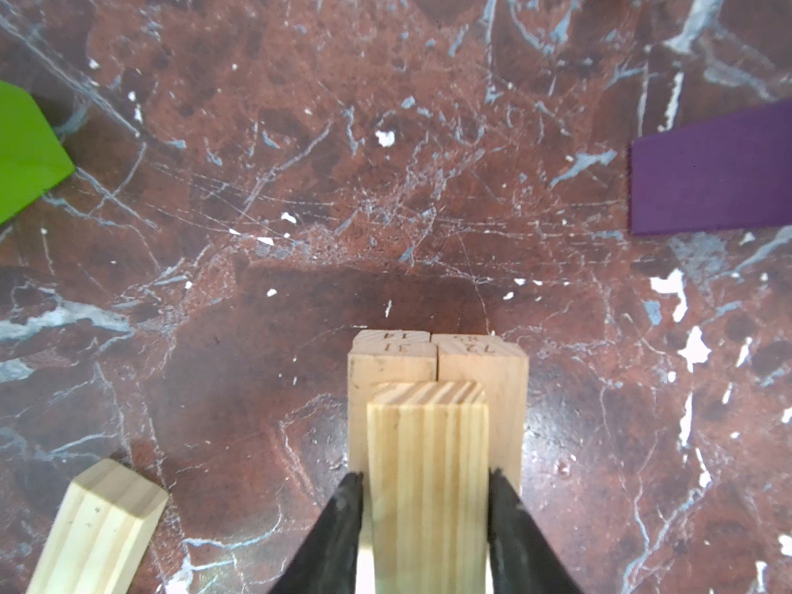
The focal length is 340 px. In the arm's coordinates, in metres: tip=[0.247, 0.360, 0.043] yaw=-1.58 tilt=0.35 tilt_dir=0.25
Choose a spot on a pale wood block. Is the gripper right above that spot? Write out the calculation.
Pale wood block: pixel (480, 358)
Going straight down, the gripper lands at: (416, 490)
Offset right in the picture ≈ 0.018 m
Offset up in the picture ≈ 0.034 m
Picture right, in the arm's axes = (cos(yaw), sin(yaw)) = (cos(-1.58), sin(-1.58)) = (-0.009, -1.000)
Picture up, in the arm's axes = (-sin(yaw), cos(yaw)) = (1.000, -0.009)
Move = offset right × picture right + offset up × picture up = 0.018 × (-0.009, -1.000) + 0.034 × (1.000, -0.009) = (0.034, -0.018) m
Goal = tip + move = (0.247, 0.360) + (0.034, -0.018) = (0.281, 0.342) m
Length of the move = √(0.034² + (-0.018)²) = 0.038 m
Lined up (within 0.02 m)? 0.038 ≥ 0.02, so no
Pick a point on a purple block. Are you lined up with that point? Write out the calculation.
Purple block: pixel (729, 171)
Going straight down, the gripper lands at: (416, 490)
Offset right in the picture ≈ 0.086 m
Offset up in the picture ≈ 0.083 m
Picture right, in the arm's axes = (cos(yaw), sin(yaw)) = (cos(-1.58), sin(-1.58)) = (-0.009, -1.000)
Picture up, in the arm's axes = (-sin(yaw), cos(yaw)) = (1.000, -0.009)
Move = offset right × picture right + offset up × picture up = 0.086 × (-0.009, -1.000) + 0.083 × (1.000, -0.009) = (0.082, -0.087) m
Goal = tip + move = (0.247, 0.360) + (0.082, -0.087) = (0.329, 0.273) m
Length of the move = √(0.082² + (-0.087)²) = 0.120 m
Lined up (within 0.02 m)? 0.120 ≥ 0.02, so no
